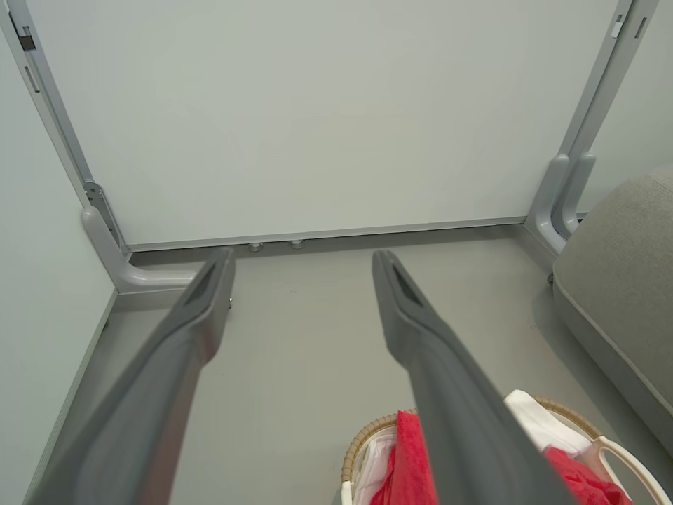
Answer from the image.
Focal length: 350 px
<question>If I'm looking through this camera, how far away is the grey seat at (665, 280)?</question>
<answer>Approx. 18.8in</answer>
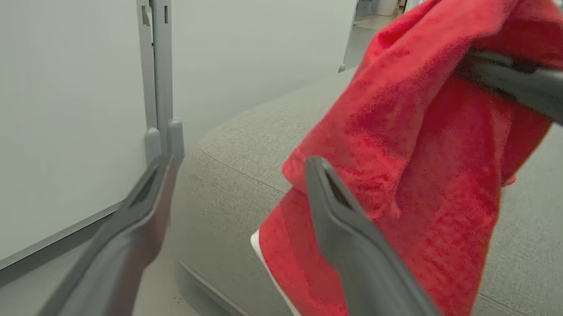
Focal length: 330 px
<question>If I'm looking through this camera, how far away is pixel (324, 3)?</question>
<answer>Approx. 44.4in</answer>
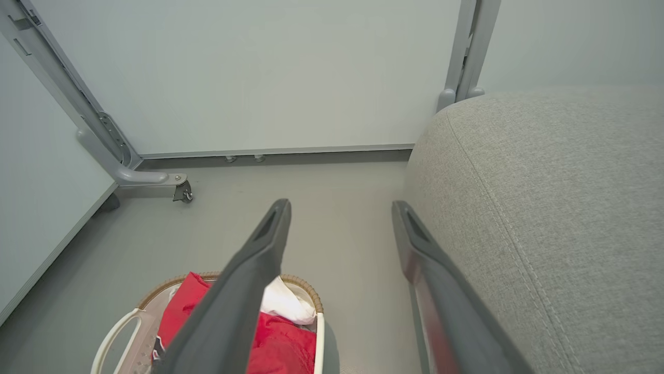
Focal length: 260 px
<question>If I'm looking through this camera, how far away is the clothing at (280, 345)?</question>
<answer>Approx. 13.0in</answer>
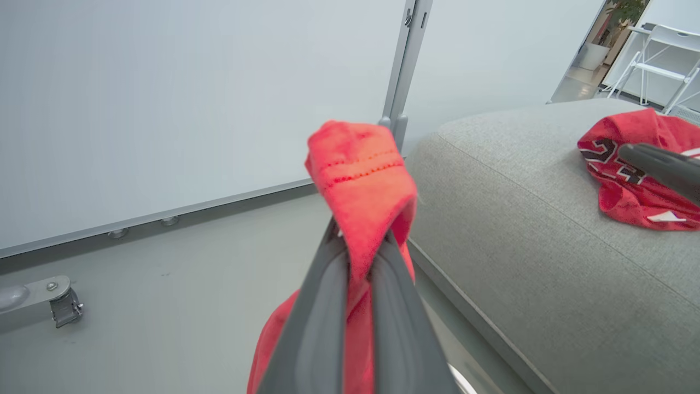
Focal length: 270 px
<question>If I'm looking through this camera, how far away is pixel (626, 358)?</question>
<answer>Approx. 11.8in</answer>
